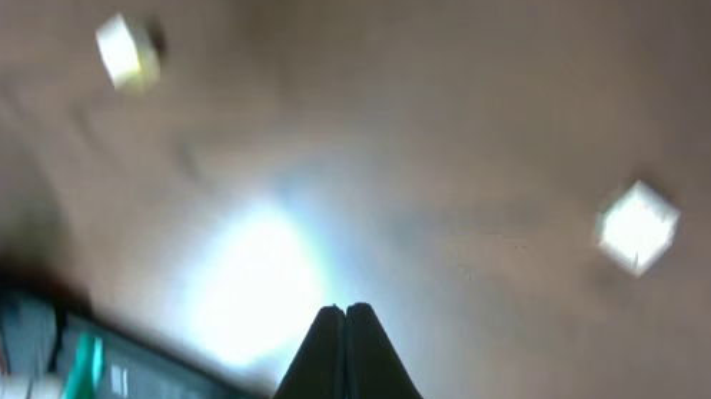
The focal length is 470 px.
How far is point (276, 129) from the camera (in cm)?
36.9
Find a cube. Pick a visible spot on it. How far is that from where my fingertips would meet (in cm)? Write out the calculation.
Where the fingertips would meet: at (338, 340), depth ~ 9.5 cm
Cube: at (637, 226), depth ~ 27.9 cm
Ahead = object depth - fingertip depth = 27.9 - 9.5 = 18.4 cm
Right of the fingertips ~ 18.1 cm
Down from the fingertips ~ 0.0 cm
Distance = sqrt(ahead**2 + right**2 + down**2) = sqrt(18.4**2 + 18.1**2 + 0.0**2) = 25.8 cm
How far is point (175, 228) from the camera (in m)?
0.39
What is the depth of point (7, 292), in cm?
40.4
